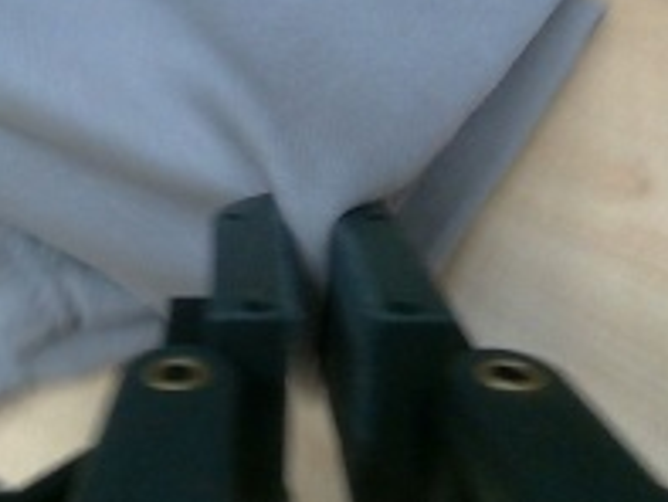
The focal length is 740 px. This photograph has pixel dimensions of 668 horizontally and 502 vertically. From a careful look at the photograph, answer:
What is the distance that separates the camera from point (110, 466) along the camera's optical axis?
2.31 inches

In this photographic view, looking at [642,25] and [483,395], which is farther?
[642,25]

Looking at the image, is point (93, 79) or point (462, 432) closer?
point (462, 432)

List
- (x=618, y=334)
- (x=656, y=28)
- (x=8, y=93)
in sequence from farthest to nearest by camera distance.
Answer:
(x=656, y=28)
(x=618, y=334)
(x=8, y=93)

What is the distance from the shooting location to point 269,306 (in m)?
0.080

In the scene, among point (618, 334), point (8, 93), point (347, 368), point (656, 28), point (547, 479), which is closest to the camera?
point (547, 479)

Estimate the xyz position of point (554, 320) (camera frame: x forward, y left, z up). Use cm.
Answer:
(16.9, -4.7, -1.5)

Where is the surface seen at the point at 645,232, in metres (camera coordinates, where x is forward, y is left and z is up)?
(0.181, -0.070, 0.005)

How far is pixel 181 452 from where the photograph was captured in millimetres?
61

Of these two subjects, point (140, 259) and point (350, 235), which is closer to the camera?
point (350, 235)

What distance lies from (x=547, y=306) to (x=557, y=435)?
0.108 meters

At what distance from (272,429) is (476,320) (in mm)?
98

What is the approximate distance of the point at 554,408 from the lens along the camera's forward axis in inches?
2.79

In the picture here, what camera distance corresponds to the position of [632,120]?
0.652 feet

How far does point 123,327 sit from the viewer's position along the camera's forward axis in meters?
0.169

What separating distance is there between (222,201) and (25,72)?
0.049 meters

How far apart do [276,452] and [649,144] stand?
0.491 feet

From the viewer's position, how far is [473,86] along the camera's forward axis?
175mm

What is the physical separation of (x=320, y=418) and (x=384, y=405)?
0.255 feet

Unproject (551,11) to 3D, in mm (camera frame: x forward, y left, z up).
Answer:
(201, -56, 63)

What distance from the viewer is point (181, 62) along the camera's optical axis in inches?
5.75

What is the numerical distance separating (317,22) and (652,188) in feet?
0.293

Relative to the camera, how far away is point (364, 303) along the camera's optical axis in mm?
82
